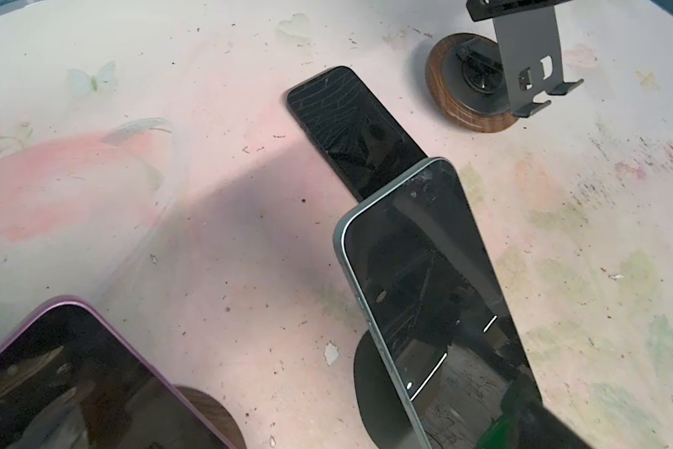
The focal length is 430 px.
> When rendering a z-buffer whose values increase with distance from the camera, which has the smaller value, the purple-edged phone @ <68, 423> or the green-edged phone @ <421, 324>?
the purple-edged phone
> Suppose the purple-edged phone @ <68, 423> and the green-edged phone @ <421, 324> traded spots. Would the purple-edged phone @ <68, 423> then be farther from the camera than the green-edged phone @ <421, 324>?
yes
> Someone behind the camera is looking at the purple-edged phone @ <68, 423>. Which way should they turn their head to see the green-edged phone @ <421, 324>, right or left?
right
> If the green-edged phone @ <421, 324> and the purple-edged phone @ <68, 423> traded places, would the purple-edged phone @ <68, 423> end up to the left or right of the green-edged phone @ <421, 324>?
right
